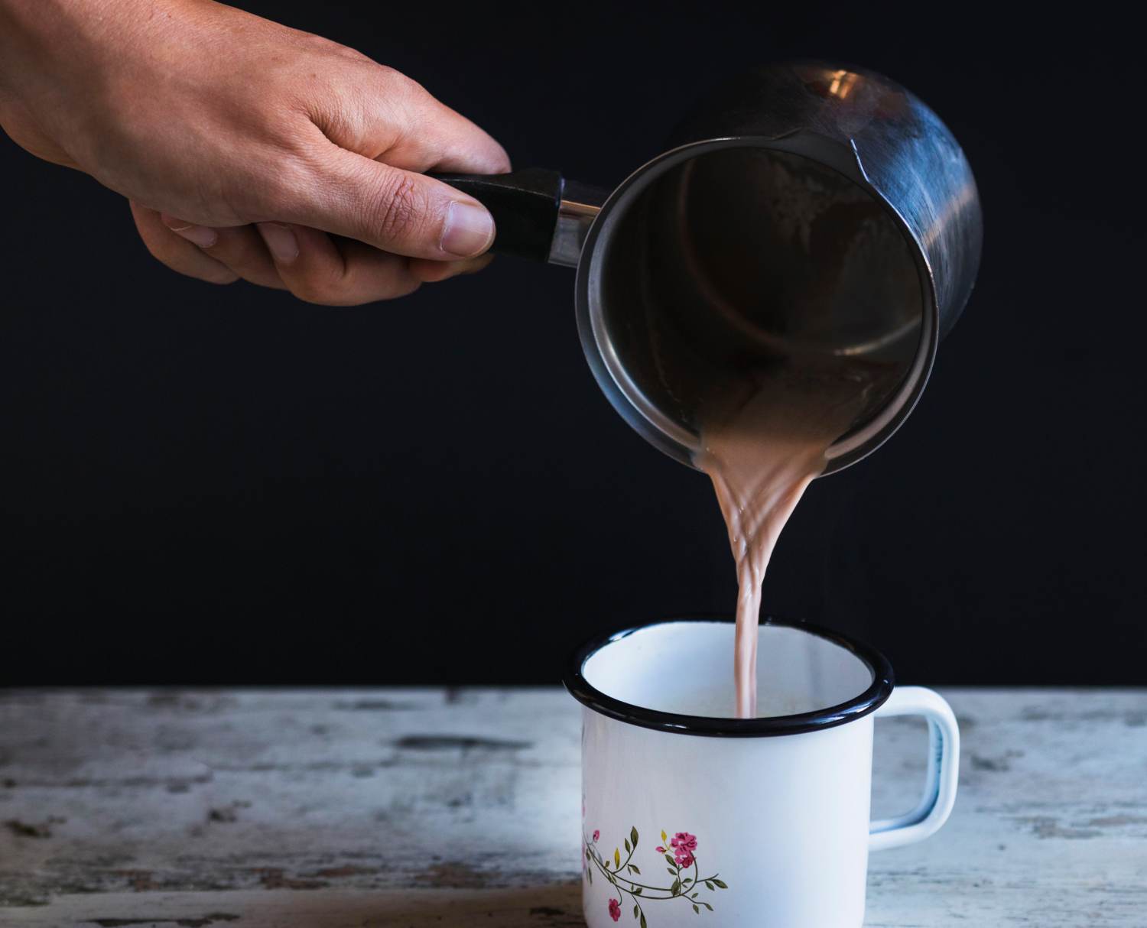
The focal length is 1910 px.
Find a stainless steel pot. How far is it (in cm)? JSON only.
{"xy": [761, 245], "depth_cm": 53.6}
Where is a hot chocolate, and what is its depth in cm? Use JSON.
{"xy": [773, 471], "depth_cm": 52.4}
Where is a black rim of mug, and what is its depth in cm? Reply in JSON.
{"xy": [732, 724], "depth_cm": 45.1}
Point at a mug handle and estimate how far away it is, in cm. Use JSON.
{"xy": [936, 769], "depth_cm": 50.8}
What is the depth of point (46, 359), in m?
0.679
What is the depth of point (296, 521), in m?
0.695
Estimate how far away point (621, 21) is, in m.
0.643
